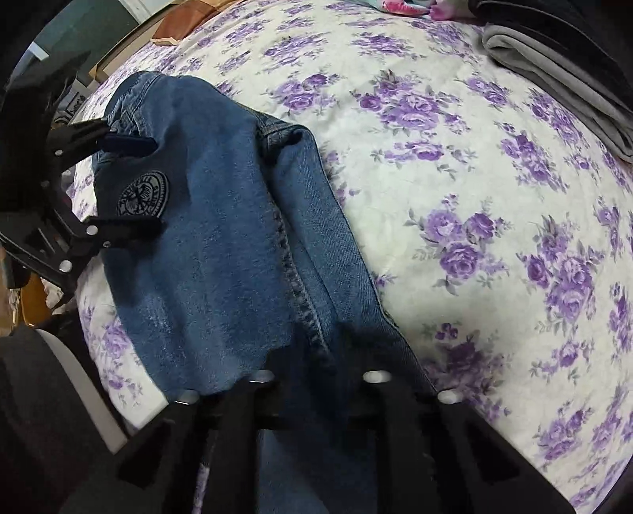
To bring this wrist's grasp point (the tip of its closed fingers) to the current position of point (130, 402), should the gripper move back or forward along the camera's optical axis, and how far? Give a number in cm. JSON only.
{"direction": "forward", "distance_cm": 4.1}

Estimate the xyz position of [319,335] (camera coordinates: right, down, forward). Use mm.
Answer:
(-1, 32, 124)

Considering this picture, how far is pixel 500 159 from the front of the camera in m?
0.115

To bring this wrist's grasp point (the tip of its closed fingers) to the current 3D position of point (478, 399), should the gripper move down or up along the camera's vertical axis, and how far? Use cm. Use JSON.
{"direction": "down", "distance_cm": 3.4}

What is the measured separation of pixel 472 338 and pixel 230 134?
0.646ft

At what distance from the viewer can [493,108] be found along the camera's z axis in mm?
119

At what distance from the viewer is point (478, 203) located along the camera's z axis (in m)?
0.116

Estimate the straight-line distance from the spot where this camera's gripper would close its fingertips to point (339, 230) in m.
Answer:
0.061

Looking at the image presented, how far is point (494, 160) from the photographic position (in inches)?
4.55

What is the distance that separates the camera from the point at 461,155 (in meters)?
0.121

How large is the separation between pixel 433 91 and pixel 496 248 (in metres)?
0.129

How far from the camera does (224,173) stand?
135mm

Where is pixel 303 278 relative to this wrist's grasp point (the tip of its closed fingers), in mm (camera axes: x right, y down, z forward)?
(-10, -34, 3)

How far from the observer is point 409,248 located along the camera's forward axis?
12.3cm

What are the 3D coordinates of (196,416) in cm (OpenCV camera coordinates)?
(-3.9, 4.6, 6.1)

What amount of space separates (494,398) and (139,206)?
24.3 centimetres

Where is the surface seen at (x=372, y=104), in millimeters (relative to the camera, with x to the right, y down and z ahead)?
(38, -122, 142)

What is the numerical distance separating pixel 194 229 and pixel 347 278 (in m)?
0.094

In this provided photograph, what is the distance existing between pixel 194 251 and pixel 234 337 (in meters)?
0.056

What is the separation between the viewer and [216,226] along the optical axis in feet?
0.429

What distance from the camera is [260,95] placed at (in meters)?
0.170

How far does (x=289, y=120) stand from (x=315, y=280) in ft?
0.400
